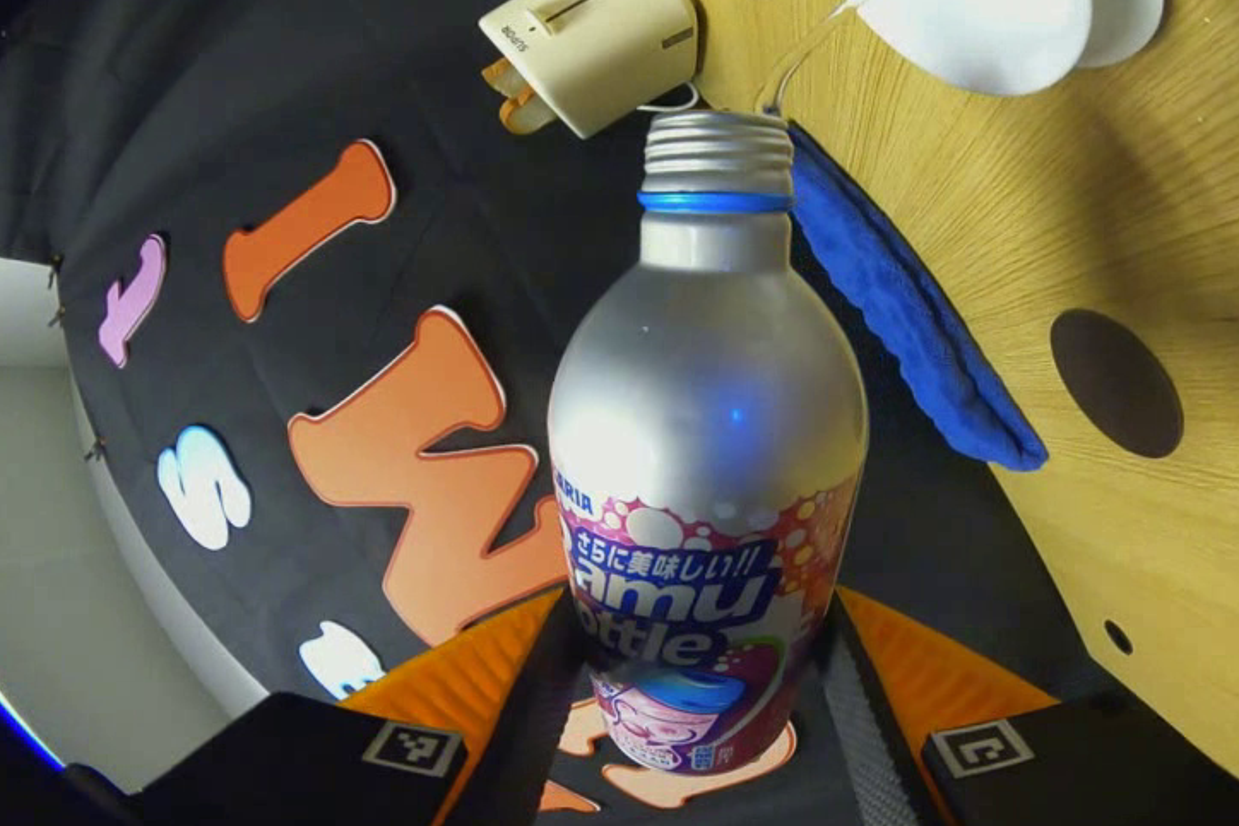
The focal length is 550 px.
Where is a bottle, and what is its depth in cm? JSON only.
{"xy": [711, 390], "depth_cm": 8.1}
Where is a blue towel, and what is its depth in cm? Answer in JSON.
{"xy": [870, 262], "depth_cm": 38.9}
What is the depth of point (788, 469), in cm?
8.2
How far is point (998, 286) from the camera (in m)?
0.28
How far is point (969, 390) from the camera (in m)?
0.37
